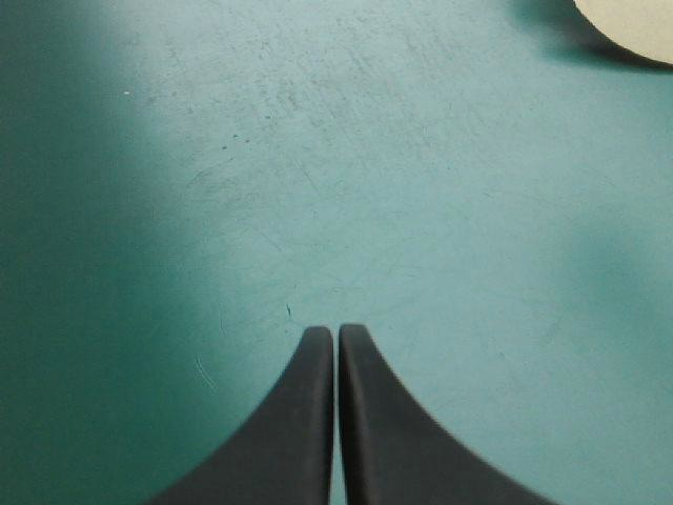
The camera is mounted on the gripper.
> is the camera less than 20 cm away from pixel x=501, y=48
no
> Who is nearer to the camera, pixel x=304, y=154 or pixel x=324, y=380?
pixel x=324, y=380
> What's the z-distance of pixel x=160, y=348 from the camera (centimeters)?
roughly 27.9 cm
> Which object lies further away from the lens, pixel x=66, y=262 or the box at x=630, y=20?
the box at x=630, y=20
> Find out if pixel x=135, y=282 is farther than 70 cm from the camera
no
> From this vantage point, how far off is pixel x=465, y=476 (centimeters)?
roughly 6.3 cm
